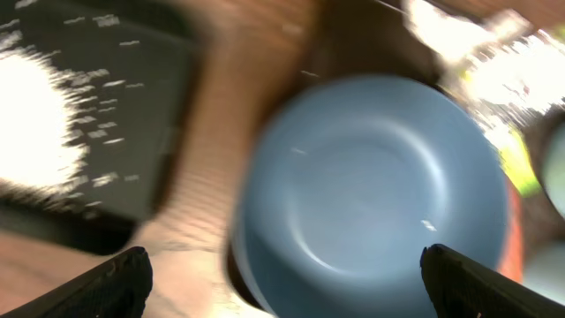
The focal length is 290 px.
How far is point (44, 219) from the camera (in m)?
0.22
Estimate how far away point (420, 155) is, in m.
0.25
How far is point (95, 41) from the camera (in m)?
0.23
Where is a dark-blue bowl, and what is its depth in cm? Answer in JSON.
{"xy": [375, 184], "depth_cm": 25.1}
